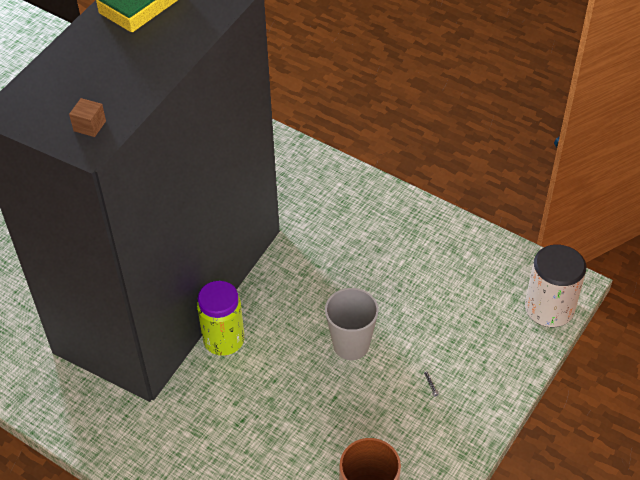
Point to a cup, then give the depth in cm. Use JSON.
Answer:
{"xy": [351, 316], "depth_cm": 163.9}

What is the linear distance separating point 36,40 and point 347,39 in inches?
50.67

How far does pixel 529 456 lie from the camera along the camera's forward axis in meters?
2.366

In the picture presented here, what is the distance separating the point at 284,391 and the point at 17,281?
1.504ft

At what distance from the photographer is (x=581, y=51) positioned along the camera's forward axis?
6.785 ft

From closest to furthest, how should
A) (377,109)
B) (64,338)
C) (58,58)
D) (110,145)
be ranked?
(110,145) < (58,58) < (64,338) < (377,109)

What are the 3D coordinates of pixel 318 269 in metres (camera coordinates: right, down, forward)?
(-0.002, 0.045, 1.737)

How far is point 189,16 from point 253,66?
12.3cm

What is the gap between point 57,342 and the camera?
5.276ft

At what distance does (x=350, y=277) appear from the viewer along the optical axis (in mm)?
1726

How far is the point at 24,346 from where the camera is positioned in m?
1.655

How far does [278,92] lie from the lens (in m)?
3.071

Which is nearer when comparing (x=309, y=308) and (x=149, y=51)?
(x=149, y=51)

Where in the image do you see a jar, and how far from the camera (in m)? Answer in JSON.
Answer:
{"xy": [220, 318], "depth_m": 1.567}

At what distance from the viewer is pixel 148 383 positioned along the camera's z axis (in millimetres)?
1560

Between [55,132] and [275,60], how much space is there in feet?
6.344

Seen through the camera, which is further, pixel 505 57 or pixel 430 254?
pixel 505 57

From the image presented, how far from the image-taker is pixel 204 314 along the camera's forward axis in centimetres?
157.2

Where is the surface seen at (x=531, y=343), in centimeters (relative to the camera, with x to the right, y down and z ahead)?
(30.8, 15.1, 164.5)
